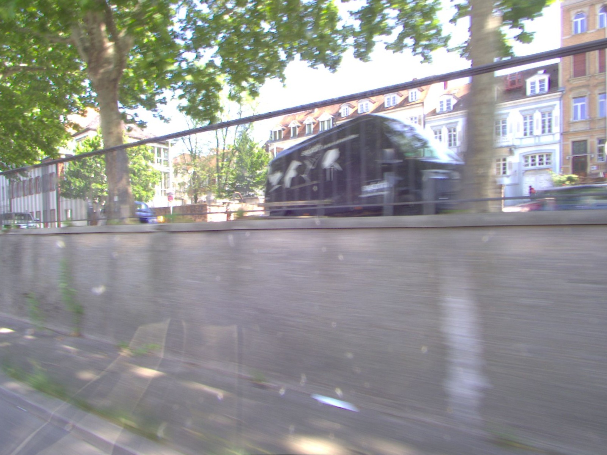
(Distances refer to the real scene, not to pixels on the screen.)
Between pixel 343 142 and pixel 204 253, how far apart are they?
1.76 meters

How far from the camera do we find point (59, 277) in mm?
4886

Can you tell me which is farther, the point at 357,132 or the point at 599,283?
the point at 357,132

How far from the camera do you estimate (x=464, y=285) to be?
2.58 m

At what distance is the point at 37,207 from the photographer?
5.78m

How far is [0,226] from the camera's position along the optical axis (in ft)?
22.0

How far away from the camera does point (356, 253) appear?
2974 millimetres

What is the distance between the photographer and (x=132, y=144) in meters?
4.53

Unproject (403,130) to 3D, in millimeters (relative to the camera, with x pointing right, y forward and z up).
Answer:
(763, 2907, 712)

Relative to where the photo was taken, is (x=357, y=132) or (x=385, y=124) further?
(x=357, y=132)

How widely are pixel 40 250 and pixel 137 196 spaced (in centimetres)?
230

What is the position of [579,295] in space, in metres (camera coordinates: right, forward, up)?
(1.62, 2.26, -0.39)

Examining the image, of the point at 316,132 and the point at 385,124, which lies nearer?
the point at 385,124

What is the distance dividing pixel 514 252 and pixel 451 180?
14.4ft

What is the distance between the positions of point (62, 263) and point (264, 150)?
3449 mm

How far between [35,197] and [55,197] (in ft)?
2.17

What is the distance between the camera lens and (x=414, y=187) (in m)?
6.77

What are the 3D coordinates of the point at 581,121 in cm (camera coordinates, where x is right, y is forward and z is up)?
(173, 243, 64)

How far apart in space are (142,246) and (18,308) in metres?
3.30

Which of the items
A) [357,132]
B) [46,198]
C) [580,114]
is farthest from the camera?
[46,198]

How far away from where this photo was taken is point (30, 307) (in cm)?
551

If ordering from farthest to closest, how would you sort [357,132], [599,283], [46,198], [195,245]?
[46,198] > [195,245] > [357,132] > [599,283]

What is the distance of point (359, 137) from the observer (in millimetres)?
3072
